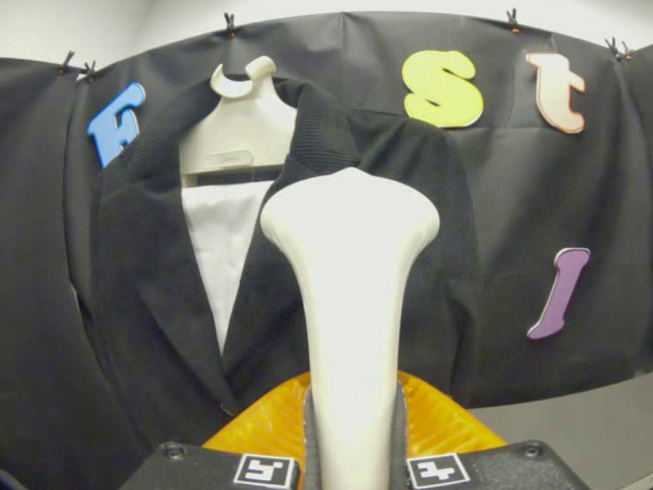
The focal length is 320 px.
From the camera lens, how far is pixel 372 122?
0.259 metres

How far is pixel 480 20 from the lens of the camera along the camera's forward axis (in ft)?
1.934

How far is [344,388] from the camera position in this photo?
105 mm

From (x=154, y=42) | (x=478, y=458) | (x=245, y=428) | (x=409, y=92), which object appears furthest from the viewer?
(x=154, y=42)

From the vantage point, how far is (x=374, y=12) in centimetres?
63.9

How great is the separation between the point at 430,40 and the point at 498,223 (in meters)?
0.570

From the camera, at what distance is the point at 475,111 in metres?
0.644

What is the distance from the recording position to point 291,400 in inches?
4.34

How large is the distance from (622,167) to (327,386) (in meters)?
0.996

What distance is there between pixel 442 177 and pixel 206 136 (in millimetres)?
225

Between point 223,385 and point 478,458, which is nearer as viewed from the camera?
point 478,458

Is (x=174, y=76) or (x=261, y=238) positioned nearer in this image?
(x=261, y=238)

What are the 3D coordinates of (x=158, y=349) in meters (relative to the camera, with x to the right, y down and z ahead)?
(-0.159, 0.110, 0.255)

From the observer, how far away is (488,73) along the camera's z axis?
0.618 meters

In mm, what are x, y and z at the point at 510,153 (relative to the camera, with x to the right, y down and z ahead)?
(431, -252, 644)

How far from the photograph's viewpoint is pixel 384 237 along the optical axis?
0.423 ft

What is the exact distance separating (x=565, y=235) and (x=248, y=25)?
3.633 ft
